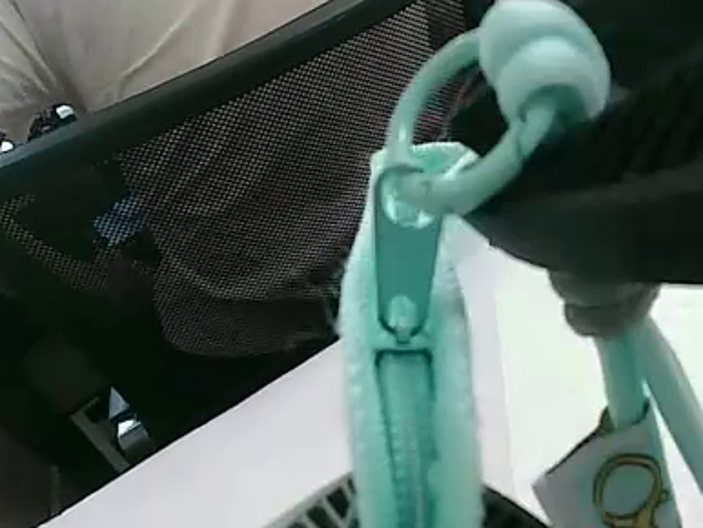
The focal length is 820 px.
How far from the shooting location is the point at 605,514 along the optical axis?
155 mm

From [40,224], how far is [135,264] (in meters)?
0.09

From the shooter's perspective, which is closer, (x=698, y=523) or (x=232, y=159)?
(x=698, y=523)

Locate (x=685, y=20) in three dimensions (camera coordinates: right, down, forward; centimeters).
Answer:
(4.4, -3.2, 10.7)

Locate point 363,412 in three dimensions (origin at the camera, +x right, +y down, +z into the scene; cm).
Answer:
(0.2, 2.0, 11.0)

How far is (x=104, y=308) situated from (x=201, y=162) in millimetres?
171

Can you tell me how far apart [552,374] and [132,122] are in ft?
1.45

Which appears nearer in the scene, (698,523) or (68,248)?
(698,523)

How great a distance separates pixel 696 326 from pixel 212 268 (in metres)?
0.51

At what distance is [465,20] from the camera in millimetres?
831

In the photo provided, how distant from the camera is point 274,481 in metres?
0.48

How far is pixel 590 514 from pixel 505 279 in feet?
1.31

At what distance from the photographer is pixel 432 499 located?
0.10m

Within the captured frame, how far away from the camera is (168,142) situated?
0.74 metres

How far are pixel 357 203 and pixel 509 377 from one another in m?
0.42

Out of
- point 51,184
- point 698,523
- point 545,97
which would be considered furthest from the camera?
point 51,184

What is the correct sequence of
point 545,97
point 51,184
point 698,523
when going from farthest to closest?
point 51,184
point 698,523
point 545,97

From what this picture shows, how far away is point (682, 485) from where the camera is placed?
1.103 feet

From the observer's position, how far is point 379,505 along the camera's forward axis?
0.10m

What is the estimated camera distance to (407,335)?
0.11 m

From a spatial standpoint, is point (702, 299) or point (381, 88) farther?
point (381, 88)

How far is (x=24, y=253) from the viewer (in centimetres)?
77.0

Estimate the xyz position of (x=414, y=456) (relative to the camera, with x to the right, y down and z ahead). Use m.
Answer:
(0.008, 0.026, 0.108)
